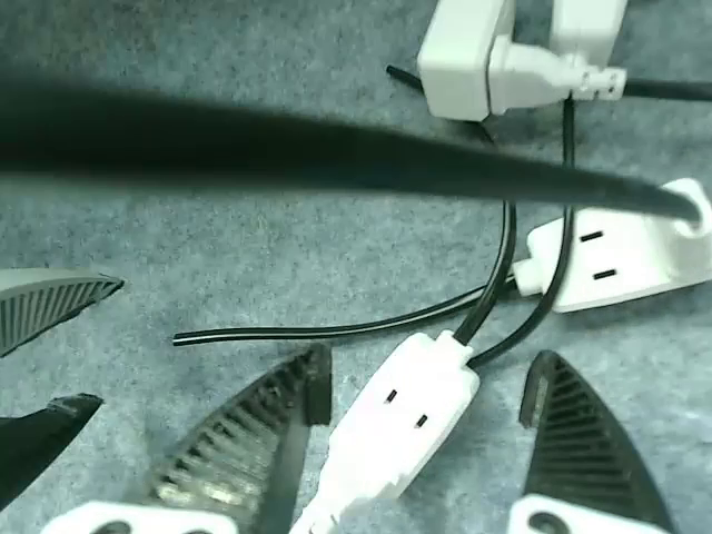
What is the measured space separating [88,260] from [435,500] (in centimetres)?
18.6

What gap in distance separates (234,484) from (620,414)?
0.125 m

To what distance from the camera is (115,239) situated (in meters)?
0.232

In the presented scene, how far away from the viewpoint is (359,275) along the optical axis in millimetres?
189

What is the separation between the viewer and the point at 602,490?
8.0cm

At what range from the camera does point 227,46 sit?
0.220 m

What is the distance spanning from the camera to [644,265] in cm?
14.0

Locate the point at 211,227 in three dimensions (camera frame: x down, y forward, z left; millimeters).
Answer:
(-17, 214, 67)

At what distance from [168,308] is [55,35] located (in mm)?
161

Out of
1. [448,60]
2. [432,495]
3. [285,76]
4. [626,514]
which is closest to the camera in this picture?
[626,514]

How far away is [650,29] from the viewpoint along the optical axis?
16.4cm

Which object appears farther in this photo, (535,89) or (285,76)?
(285,76)

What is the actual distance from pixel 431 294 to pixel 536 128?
0.068 metres

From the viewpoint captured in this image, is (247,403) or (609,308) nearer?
(247,403)

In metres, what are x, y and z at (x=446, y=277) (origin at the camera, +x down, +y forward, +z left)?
(0.003, 0.178, -0.027)

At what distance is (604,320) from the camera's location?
16.0cm

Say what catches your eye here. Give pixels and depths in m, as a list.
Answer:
- white socket (391, 428): 0.142 m

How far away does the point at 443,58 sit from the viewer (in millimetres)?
148
